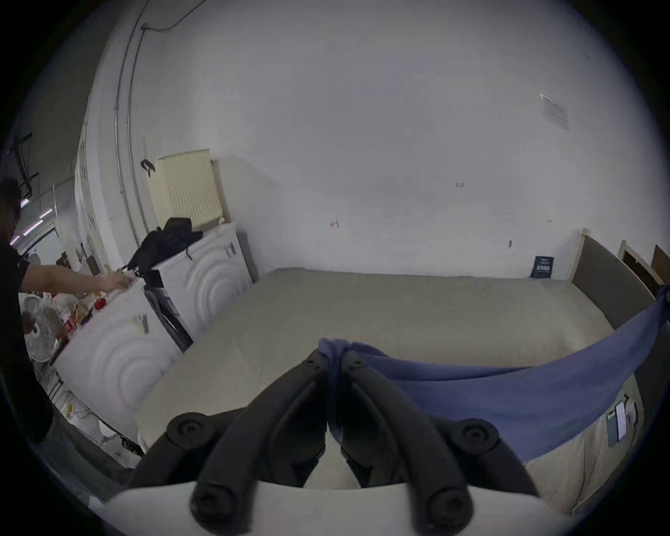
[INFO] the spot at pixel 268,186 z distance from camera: 40.6 inches
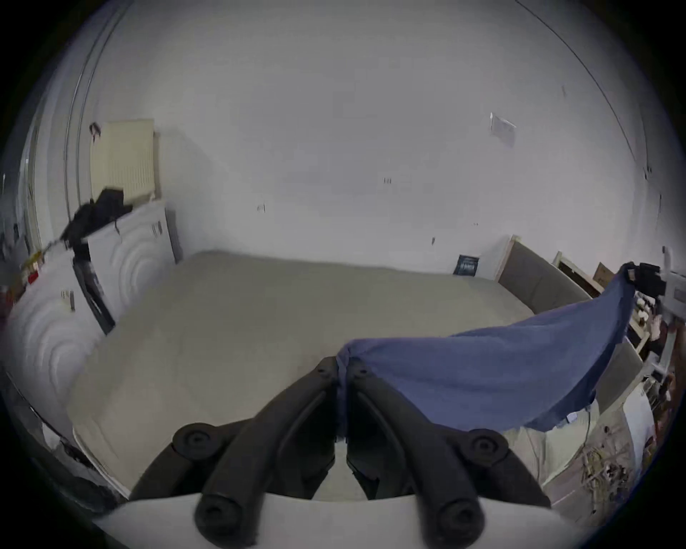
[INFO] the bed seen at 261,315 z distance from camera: 26.5 inches
